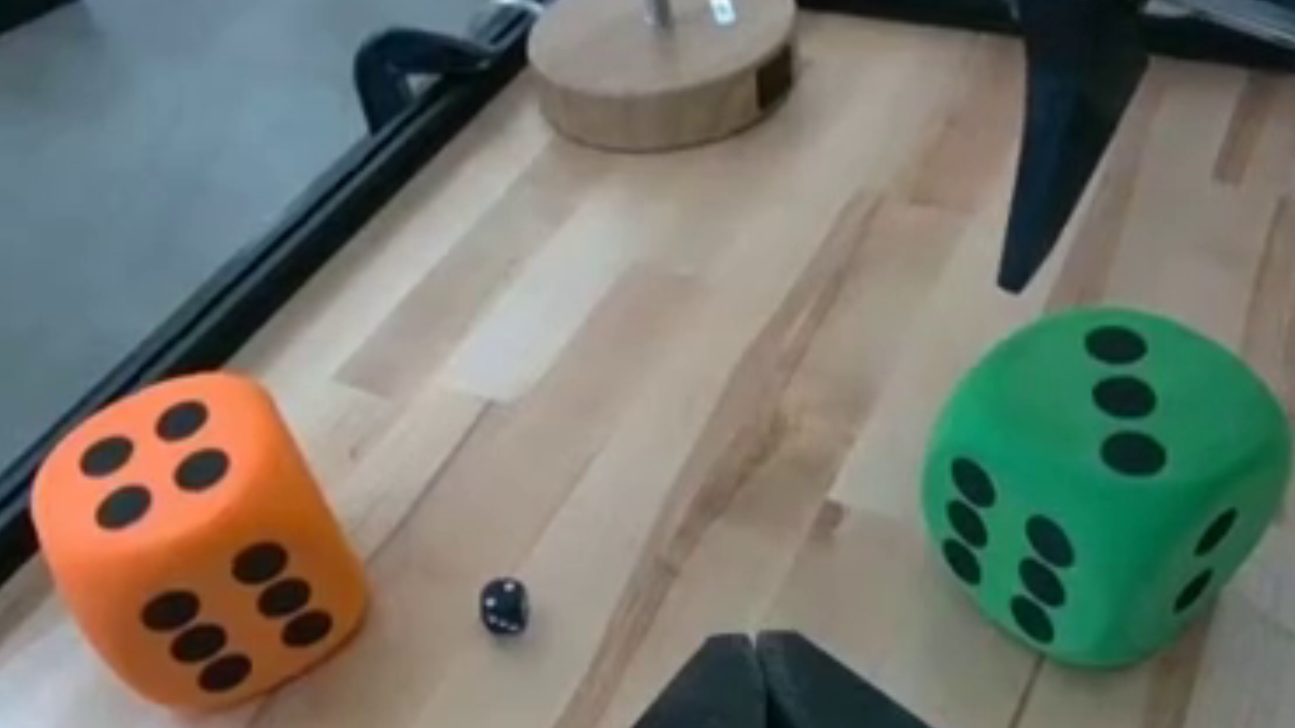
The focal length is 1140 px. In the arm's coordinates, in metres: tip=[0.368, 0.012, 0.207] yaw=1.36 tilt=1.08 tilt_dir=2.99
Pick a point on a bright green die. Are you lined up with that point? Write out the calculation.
Bright green die: pixel (1107, 463)
Spot straight below the gripper: below the image
Error right in the image ≈ 0.095 m
Error up in the image ≈ 0.145 m
Image right, in the arm's axes = (cos(yaw), sin(yaw)) = (cos(1.36), sin(1.36)) = (0.209, 0.978)
Image up, in the arm's axes = (-sin(yaw), cos(yaw)) = (-0.978, 0.209)
Move = error right · image right + error up · image up = 0.095 · (0.209, 0.978) + 0.145 · (-0.978, 0.209) = (-0.122, 0.123) m
Target = tip + move = (0.368, 0.012) + (-0.122, 0.123) = (0.246, 0.135) m
Distance to move = √((-0.122)² + 0.123²) = 0.173 m
Lined up (within 0.02 m)? 0.173 ≥ 0.02, so no
